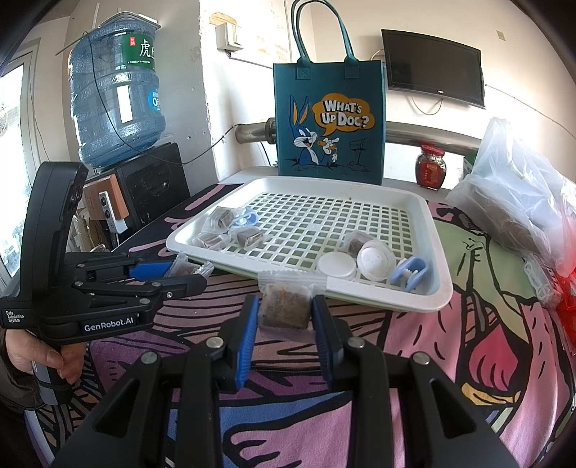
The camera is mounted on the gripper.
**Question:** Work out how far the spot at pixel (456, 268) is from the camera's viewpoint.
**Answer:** It's 21 cm away.

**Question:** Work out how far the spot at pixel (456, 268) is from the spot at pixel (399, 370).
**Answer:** Just about 22 cm.

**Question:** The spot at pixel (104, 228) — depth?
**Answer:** About 46 cm.

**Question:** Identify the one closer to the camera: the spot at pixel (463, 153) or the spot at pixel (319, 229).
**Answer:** The spot at pixel (319, 229) is closer to the camera.

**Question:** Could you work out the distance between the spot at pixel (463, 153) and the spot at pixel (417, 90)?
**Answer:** The distance is about 106 cm.

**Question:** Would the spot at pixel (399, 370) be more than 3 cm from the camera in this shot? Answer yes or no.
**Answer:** Yes

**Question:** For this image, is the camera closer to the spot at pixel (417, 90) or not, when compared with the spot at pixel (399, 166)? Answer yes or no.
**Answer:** Yes

